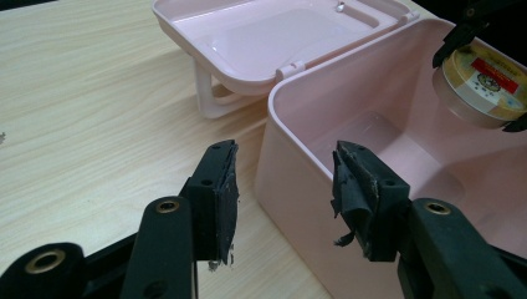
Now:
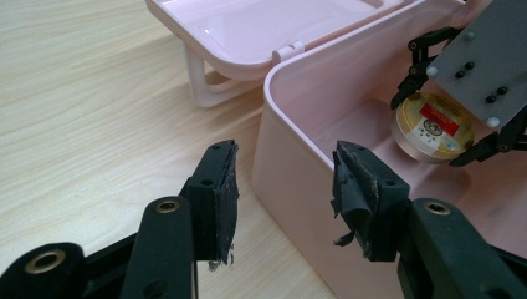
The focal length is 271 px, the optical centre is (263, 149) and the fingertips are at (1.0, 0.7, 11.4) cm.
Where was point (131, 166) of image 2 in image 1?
[140, 173]
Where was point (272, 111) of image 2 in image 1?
[275, 123]
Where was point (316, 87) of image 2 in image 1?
[316, 101]
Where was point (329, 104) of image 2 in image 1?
[329, 116]
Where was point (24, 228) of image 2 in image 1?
[39, 231]
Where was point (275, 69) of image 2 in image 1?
[278, 85]
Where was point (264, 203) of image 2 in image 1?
[266, 210]
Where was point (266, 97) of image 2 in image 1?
[269, 111]
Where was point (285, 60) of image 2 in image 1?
[287, 77]
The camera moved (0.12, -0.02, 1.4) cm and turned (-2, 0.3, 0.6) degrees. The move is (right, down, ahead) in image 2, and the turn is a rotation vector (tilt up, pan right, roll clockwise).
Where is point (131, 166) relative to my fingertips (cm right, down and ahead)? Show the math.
In image 1: (140, 173)
Lens distortion: small
Corrected for the turn = (140, 173) rotated by (2, -0.3, -0.6) degrees = (139, 165)
Parallax in x = 139 - 131 = 8 px, too small to triangulate
Estimated depth ≈ 24.7 cm
Right of the camera ≈ -12.2 cm
Down from the camera ≈ 1.5 cm
From the fingertips = (right, down, depth) - fingertips = (-12.2, 1.5, 24.7) - (1.0, 0.7, 11.4) = (-13.2, 0.8, 13.3) cm
Would closing now pinch that exact spot? no
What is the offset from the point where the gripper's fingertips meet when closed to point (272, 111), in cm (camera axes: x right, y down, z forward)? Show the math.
In image 1: (275, 123)
Lens distortion: small
Corrected for the turn = (275, 123) rotated by (2, -0.3, -0.6) degrees = (273, 113)
Parallax in y = 113 - 111 = 2 px, too small to triangulate
Estimated depth ≈ 14.3 cm
Right of the camera = (x - centre x) · depth / focal length = (272 - 263) · 14.3 / 271 = 0.5 cm
Down from the camera = (y - centre y) · depth / focal length = (111 - 149) · 14.3 / 271 = -2.0 cm
From the fingertips = (right, down, depth) - fingertips = (0.5, -2.0, 14.3) - (1.0, 0.7, 11.4) = (-0.5, -2.7, 2.9) cm
Would closing now pinch that exact spot? no
